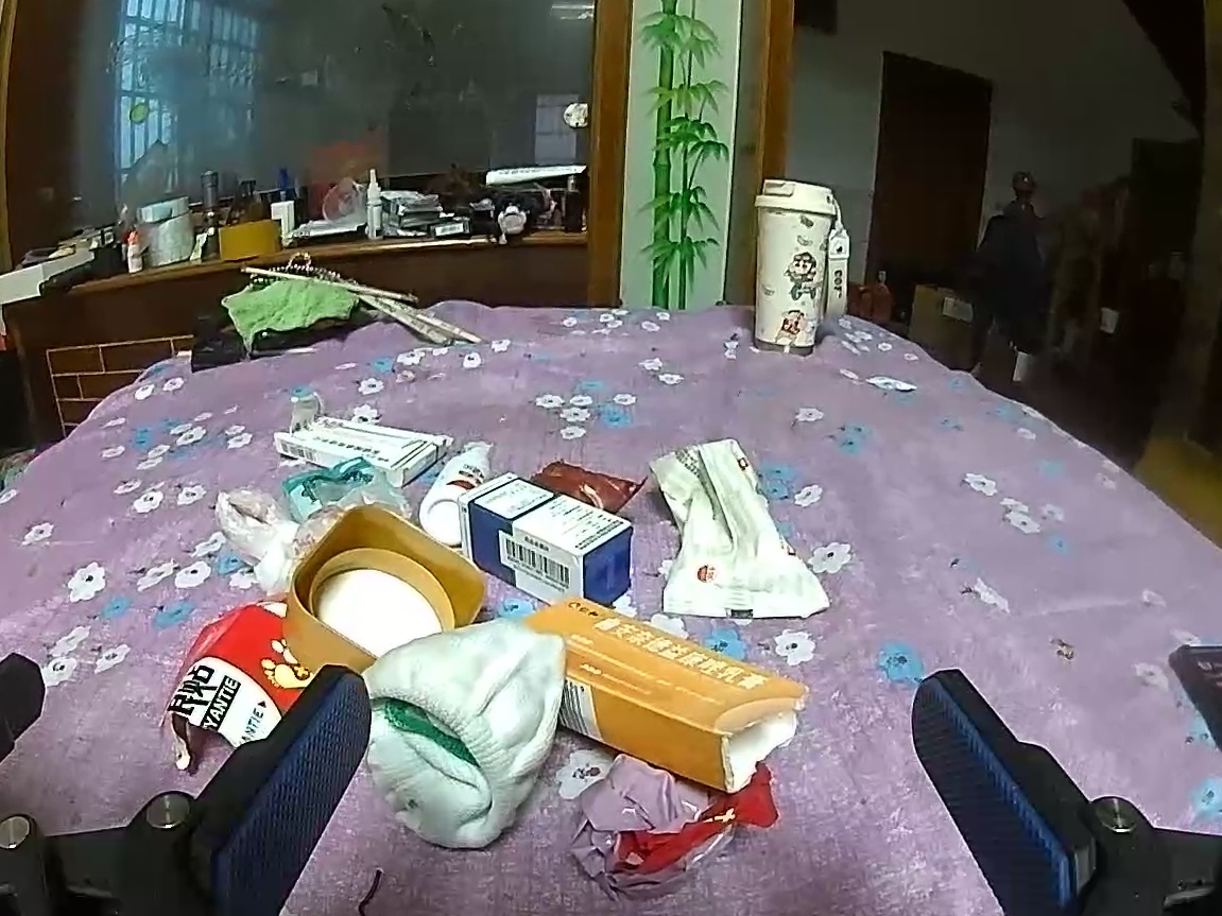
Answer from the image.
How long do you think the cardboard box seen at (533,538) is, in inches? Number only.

3.2

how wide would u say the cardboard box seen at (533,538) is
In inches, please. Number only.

1.8

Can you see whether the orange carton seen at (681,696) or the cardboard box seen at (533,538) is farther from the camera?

cardboard box

